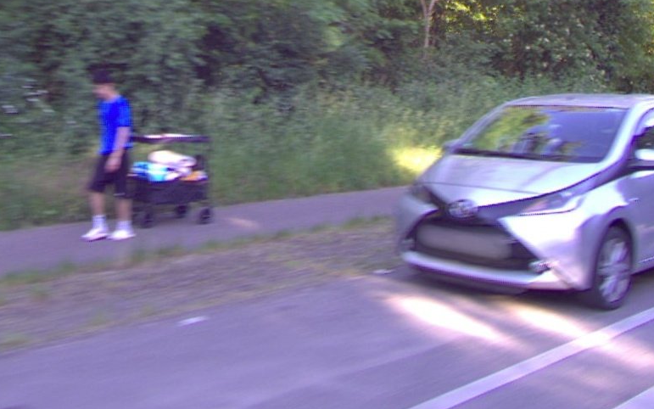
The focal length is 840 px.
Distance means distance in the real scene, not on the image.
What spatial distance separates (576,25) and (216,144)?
16149mm

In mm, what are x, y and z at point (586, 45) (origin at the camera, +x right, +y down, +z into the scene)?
(7033, -4267, 24197)

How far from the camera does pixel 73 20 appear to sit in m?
11.1

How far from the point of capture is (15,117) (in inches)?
390

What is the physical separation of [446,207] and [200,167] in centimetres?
388

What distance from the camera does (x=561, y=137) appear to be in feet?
23.6

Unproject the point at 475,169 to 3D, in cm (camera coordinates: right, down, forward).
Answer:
(107, -27, 652)

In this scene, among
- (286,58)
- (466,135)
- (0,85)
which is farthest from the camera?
(286,58)

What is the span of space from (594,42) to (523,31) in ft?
7.34

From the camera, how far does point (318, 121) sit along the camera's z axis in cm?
1355

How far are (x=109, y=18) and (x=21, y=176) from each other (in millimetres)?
3004

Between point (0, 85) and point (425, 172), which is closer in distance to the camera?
point (425, 172)

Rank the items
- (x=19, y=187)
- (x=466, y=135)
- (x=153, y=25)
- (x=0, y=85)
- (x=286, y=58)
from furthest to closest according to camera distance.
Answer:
(x=286, y=58) > (x=153, y=25) > (x=0, y=85) > (x=19, y=187) > (x=466, y=135)

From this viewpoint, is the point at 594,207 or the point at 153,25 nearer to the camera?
the point at 594,207

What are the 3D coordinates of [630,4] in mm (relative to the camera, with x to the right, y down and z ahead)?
(8986, -5820, 26458)

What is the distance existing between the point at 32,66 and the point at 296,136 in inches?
164

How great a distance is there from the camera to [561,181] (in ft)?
20.3

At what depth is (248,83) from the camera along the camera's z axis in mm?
13749

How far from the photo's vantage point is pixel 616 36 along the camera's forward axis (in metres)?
25.0

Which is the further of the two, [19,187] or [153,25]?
[153,25]

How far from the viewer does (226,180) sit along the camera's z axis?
37.1 ft

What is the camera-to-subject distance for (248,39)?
543 inches

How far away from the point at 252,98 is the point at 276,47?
936mm
